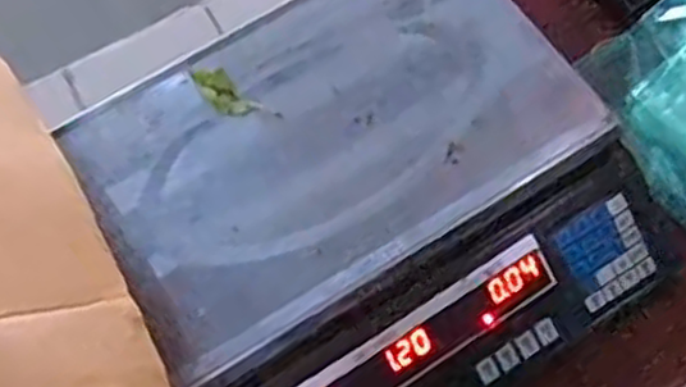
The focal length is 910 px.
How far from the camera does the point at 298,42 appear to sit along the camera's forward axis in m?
0.657

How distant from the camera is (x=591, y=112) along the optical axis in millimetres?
586

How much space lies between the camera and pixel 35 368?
1.479ft

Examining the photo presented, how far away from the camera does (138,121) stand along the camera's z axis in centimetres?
64.1

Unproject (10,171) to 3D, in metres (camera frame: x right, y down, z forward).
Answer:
(-0.185, -0.012, 0.549)

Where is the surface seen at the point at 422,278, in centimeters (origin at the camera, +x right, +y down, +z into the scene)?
(5.1, 5.4, 57.5)

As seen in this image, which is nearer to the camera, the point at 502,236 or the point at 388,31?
the point at 502,236

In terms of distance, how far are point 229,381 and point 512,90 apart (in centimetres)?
25.8

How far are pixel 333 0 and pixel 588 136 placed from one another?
0.705ft

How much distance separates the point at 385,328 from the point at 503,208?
0.353ft

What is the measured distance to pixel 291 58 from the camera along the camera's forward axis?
2.133 feet

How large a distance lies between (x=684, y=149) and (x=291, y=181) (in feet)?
0.964

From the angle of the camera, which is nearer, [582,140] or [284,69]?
[582,140]

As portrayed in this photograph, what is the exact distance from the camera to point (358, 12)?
655 mm

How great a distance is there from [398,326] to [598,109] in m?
0.193

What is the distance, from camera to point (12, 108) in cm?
60.1

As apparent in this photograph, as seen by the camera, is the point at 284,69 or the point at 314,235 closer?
the point at 314,235

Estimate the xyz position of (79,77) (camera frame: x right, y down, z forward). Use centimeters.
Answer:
(-34.3, -15.2, 128.1)

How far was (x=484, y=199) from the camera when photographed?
1.889 feet

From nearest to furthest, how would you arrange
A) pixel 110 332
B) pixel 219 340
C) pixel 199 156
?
pixel 110 332
pixel 219 340
pixel 199 156

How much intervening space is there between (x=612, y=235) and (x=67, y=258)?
0.338 m

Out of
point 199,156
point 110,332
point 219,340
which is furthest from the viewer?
point 199,156

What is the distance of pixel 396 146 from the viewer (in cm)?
59.9
